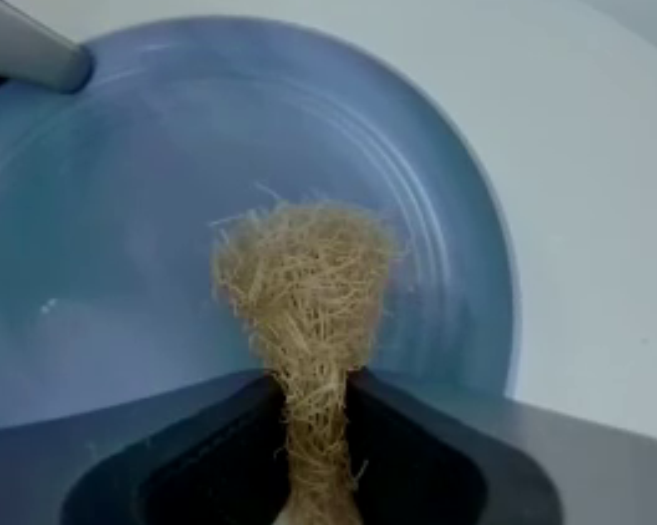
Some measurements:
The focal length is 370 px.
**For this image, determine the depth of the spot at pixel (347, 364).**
Roughly 108 mm from the viewpoint.

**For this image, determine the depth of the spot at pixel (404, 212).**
Roughly 139 mm from the viewpoint.

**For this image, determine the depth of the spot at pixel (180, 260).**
Roughly 152 mm from the viewpoint.

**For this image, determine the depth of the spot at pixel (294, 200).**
Roughly 153 mm from the viewpoint.

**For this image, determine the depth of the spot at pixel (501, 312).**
Roughly 112 mm from the viewpoint.

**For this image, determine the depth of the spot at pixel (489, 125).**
Roughly 175 mm from the viewpoint.

